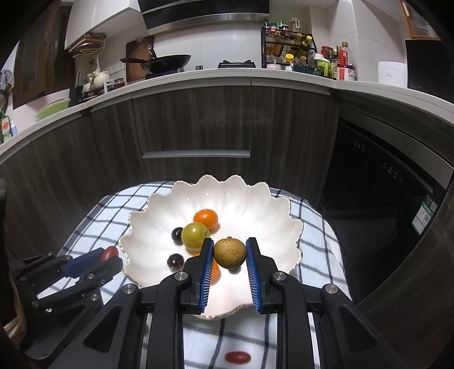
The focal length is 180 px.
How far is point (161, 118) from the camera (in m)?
0.75
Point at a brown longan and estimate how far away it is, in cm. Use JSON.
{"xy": [229, 253], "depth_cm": 10.7}
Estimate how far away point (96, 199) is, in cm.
91.6
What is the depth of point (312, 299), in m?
0.06
